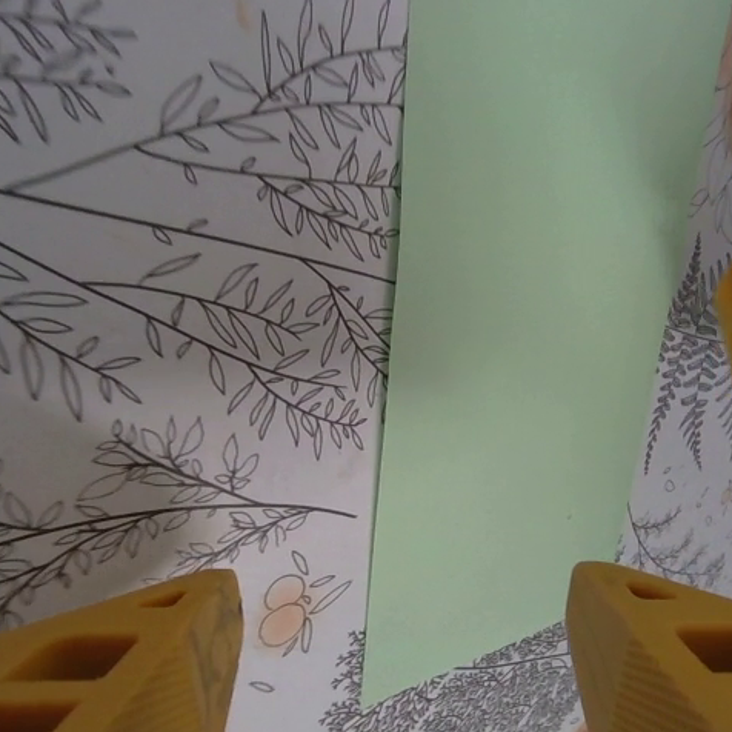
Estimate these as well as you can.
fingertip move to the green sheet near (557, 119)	Right: 32 millimetres, up: 65 millimetres and forward: 68 millimetres
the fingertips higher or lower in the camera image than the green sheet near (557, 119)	Lower
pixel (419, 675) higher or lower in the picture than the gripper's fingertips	Lower
